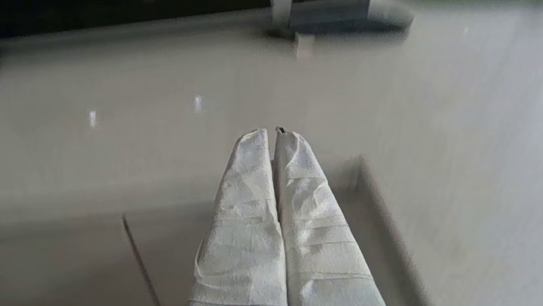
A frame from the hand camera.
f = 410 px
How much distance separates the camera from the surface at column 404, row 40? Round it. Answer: about 49 centimetres
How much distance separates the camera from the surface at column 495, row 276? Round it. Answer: about 27 centimetres
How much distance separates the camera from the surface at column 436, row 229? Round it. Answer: about 30 centimetres
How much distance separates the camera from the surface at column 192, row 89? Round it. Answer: about 43 centimetres
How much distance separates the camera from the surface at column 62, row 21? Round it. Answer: about 44 centimetres
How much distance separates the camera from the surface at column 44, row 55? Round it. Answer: about 47 centimetres
